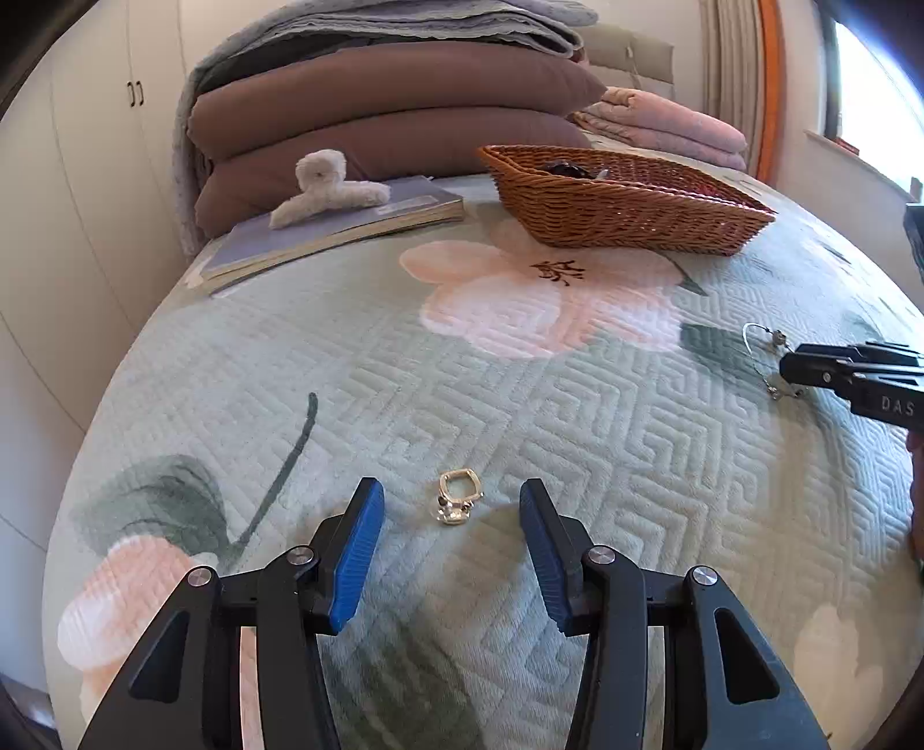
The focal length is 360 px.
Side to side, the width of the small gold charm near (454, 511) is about 1.5 centimetres.
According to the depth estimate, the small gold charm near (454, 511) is 12.2 centimetres from the camera.
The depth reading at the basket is 20.6 centimetres.
